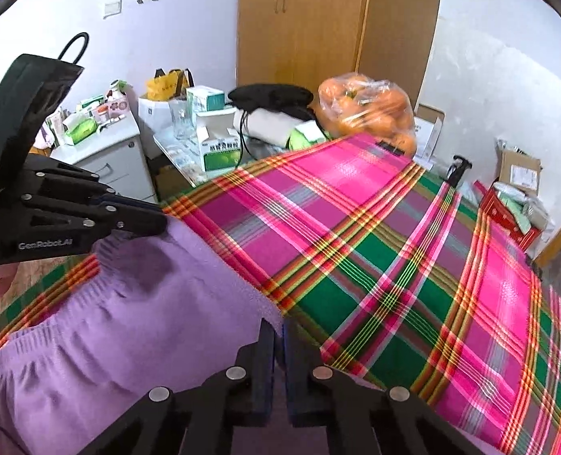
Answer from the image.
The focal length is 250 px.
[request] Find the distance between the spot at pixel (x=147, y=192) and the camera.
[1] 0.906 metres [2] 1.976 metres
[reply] [1]
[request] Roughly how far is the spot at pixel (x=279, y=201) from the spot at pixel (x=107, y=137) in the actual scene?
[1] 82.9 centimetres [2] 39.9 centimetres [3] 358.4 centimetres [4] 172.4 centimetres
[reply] [1]
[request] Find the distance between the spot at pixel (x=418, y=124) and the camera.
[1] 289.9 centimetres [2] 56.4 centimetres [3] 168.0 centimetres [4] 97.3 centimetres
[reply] [4]
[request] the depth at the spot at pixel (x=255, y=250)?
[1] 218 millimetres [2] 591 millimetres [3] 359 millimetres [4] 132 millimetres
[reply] [1]
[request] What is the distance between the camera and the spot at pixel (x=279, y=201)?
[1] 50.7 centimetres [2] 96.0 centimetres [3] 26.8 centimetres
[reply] [3]
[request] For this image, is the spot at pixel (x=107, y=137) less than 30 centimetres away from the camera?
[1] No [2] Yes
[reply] [1]
